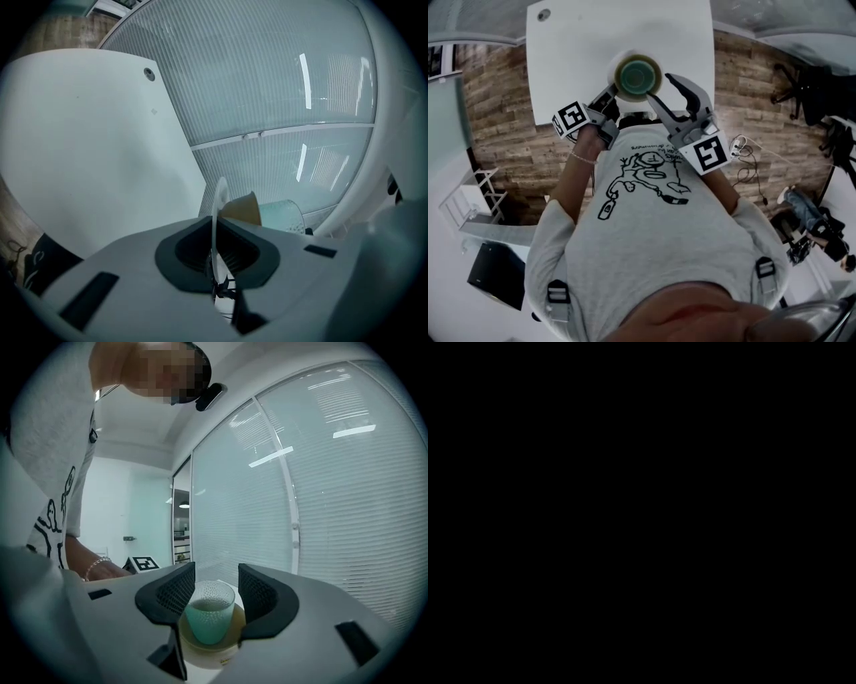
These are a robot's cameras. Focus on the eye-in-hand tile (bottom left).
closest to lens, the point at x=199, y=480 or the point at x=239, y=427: point at x=239, y=427
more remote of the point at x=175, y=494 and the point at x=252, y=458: point at x=175, y=494
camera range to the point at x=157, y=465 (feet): 6.1
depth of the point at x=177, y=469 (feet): 5.8
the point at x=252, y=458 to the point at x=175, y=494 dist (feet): 6.4
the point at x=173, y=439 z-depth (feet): 6.9
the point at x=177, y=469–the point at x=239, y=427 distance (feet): 4.6
